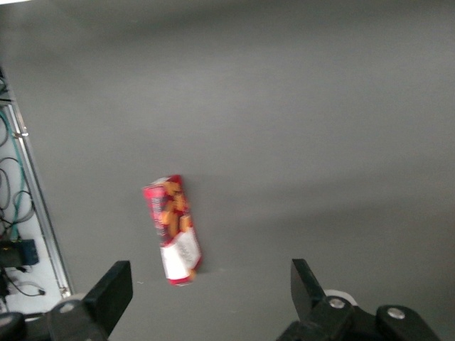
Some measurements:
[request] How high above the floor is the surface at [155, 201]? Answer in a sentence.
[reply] Relative to the floor, the height of the surface at [155, 201] is 10.6 centimetres.
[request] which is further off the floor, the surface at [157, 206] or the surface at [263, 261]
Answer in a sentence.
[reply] The one that's higher is the surface at [157, 206].
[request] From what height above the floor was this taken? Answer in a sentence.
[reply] The camera is 59.8 centimetres above the floor.
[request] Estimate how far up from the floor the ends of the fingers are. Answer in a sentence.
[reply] The fingertips are 44.9 centimetres off the floor.
